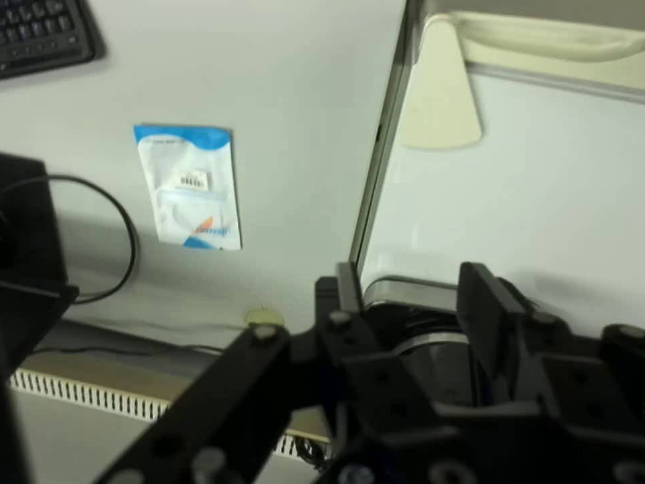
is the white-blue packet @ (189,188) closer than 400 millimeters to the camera nope
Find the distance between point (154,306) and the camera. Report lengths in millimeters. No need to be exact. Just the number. 941
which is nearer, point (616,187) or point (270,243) point (616,187)
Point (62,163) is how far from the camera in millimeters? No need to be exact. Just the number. 783
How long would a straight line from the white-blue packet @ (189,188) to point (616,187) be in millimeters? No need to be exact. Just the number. 573
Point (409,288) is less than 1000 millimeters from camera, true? yep
